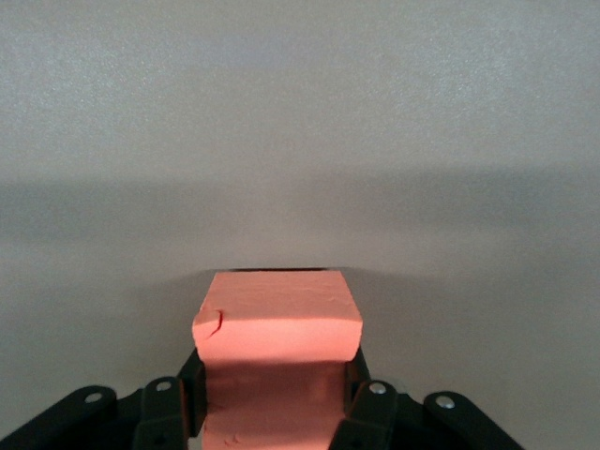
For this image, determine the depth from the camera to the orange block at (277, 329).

13.2 cm

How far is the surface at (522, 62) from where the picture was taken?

17.5 cm

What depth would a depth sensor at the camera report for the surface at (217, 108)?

17.3 cm

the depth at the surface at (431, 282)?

20.1 cm

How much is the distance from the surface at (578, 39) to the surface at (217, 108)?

17.7 cm

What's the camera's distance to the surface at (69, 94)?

16.8 cm

